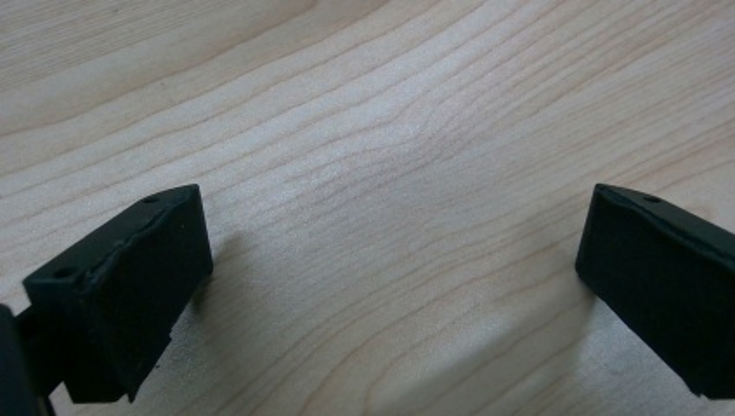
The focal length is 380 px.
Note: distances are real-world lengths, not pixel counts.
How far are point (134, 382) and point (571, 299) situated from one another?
0.316ft

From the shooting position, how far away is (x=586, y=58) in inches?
4.93

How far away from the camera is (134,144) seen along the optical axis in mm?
110

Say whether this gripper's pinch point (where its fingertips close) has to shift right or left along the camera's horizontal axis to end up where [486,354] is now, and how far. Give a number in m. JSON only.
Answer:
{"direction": "right", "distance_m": 0.018}

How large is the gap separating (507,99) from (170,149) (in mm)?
103

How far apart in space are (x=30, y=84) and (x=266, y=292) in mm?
103

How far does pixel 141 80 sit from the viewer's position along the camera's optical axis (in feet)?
0.390

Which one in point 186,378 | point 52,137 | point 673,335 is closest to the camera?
point 673,335

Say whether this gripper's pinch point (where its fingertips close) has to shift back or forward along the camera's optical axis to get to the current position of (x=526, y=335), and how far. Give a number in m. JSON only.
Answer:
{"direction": "back", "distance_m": 0.020}

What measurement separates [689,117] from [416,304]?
105 mm

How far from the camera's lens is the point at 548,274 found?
97mm

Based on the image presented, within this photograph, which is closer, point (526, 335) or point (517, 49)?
point (526, 335)

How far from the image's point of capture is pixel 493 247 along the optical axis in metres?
0.100

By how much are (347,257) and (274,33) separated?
0.268ft

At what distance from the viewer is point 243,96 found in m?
0.117

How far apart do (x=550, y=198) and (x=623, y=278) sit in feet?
0.117

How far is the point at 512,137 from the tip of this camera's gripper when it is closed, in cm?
4.1

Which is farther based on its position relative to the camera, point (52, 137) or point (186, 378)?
point (52, 137)

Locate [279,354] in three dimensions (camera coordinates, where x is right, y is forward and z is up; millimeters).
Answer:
(-21, 89, -35)

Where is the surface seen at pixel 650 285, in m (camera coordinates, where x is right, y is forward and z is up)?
(0.052, 0.068, -0.014)

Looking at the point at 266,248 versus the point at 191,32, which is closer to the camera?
the point at 266,248

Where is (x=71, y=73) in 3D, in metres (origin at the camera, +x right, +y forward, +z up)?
(-0.095, 0.120, 0.043)

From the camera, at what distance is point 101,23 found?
128mm

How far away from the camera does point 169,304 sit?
0.071 meters

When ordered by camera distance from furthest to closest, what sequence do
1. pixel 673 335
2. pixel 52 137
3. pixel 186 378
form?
1. pixel 52 137
2. pixel 186 378
3. pixel 673 335

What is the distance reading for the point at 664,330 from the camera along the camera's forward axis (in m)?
0.066

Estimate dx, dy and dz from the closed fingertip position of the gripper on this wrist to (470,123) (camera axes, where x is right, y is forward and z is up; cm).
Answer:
(2.1, 0.3, 2.8)
